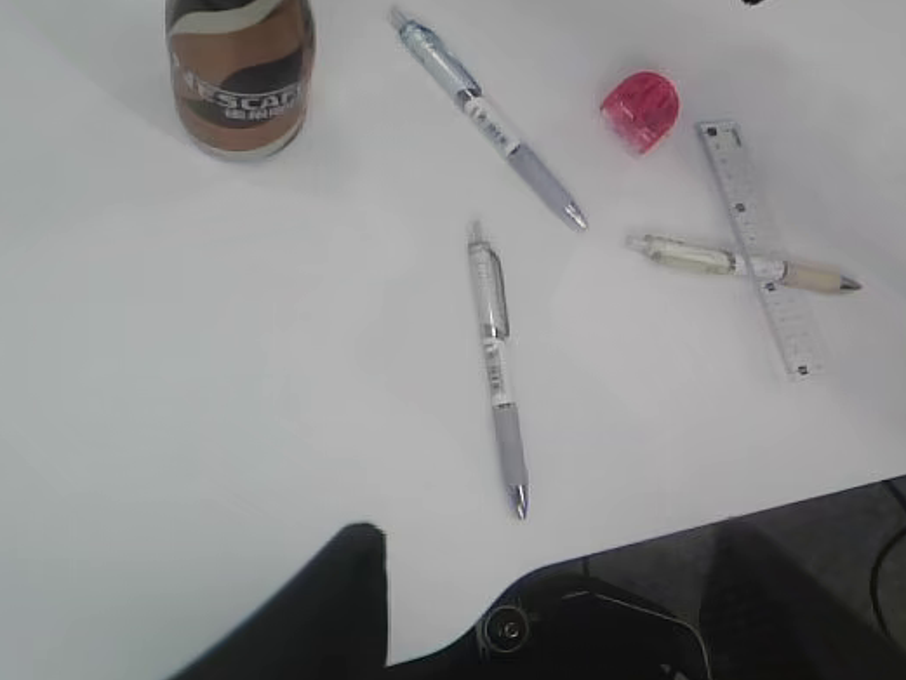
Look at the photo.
Q: Vertically, in the gripper's view, how far is the coffee bottle seen at (x=239, y=21) from the jaws' center line, in centimetres? Leave out the unit. Count down as positive.
A: -7.4
Q: How far do I shift left or right to line up with the coffee bottle seen at (x=239, y=21), in centimetres? Leave out the unit. Use signs: + is right.
A: -11.0
Q: Quick check: fingertips to the coffee bottle seen at (x=239, y=21), along the approach axis, how far, in centimetres? Leave out the unit.
A: 22.9
